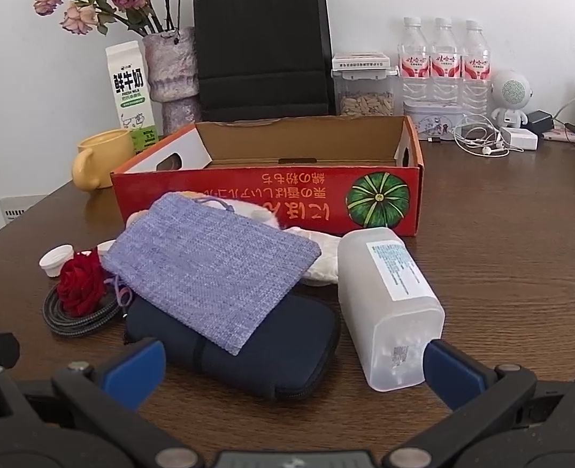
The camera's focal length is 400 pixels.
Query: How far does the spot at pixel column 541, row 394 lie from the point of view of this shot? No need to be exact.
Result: 3 inches
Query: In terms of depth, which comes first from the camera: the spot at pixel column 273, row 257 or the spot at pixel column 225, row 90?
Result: the spot at pixel column 273, row 257
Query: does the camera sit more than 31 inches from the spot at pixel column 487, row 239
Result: no
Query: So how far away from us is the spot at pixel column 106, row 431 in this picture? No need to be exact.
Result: 2 inches
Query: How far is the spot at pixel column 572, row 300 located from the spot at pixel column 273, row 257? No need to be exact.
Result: 9 inches
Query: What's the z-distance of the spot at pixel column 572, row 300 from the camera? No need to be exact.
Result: 10 inches
